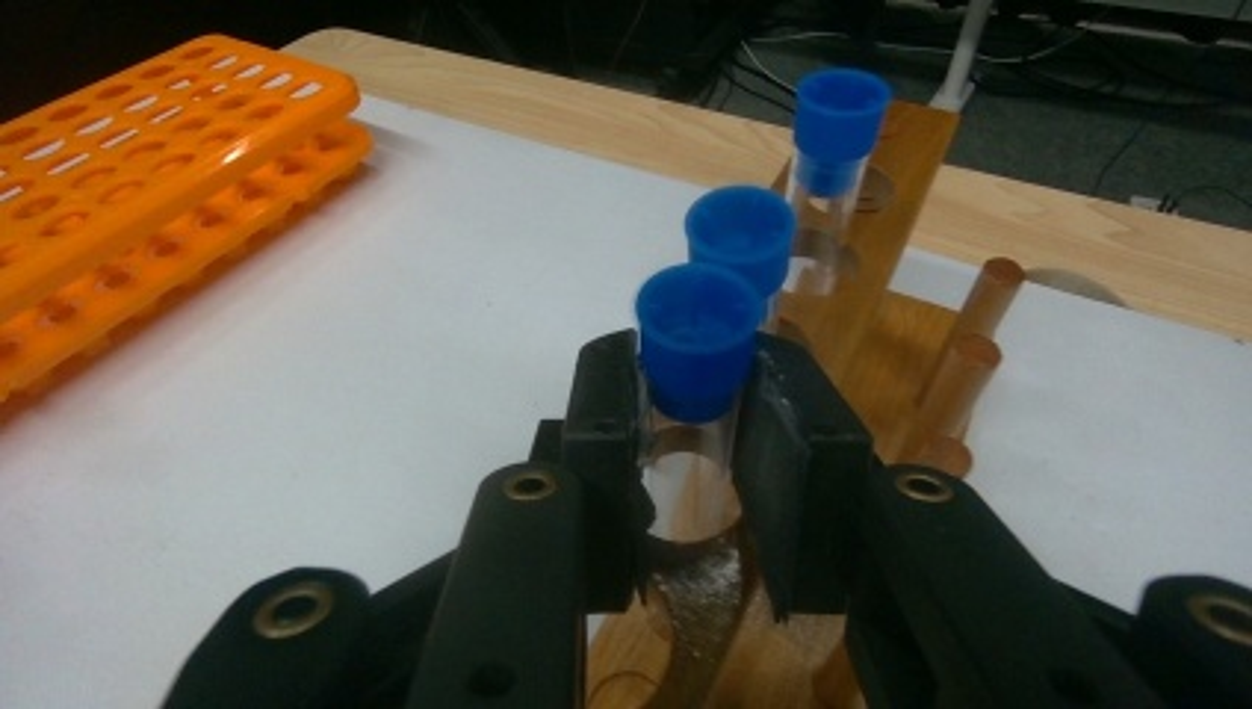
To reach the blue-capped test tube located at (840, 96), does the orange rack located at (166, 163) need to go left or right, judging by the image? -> Right
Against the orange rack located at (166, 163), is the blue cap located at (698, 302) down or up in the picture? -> Down
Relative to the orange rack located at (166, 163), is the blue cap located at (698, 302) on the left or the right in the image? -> Right
